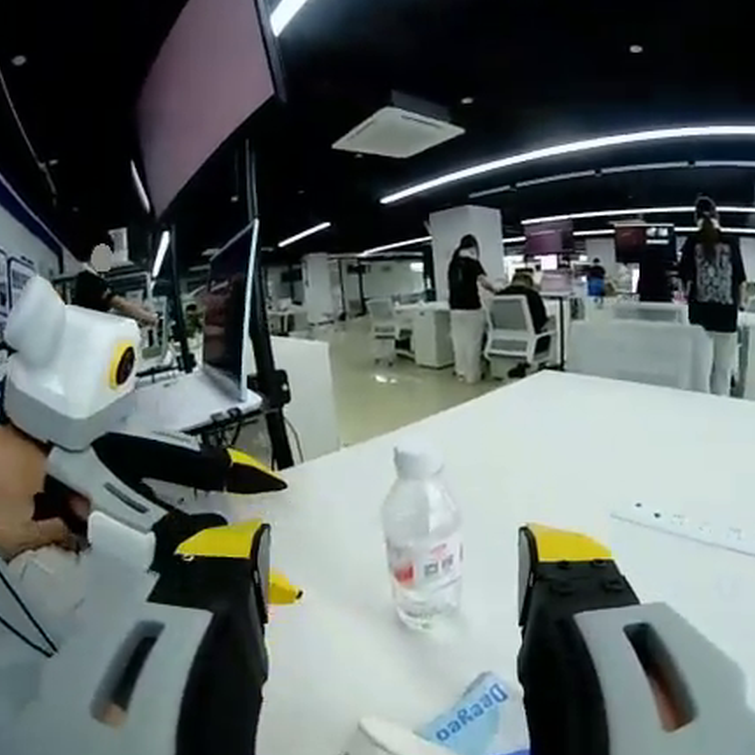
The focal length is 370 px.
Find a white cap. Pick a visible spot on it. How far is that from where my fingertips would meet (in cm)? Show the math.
Where the fingertips would meet: at (420, 517), depth ≈ 12.8 cm
White cap: at (414, 458), depth ≈ 23.5 cm
Ahead = object depth − fingertip depth = 23.5 − 12.8 = 10.7 cm
Right of the fingertips ≈ 0.5 cm
Down from the fingertips ≈ 0.4 cm
Straight-line distance = √(ahead² + right² + down²) = √(10.7² + 0.5² + 0.4²) = 10.7 cm
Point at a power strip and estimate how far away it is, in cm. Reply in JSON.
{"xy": [643, 514], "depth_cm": 35.4}
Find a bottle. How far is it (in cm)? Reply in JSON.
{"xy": [421, 519], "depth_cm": 23.6}
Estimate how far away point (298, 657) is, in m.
0.23
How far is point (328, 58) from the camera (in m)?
1.86
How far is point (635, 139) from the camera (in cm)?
257.8
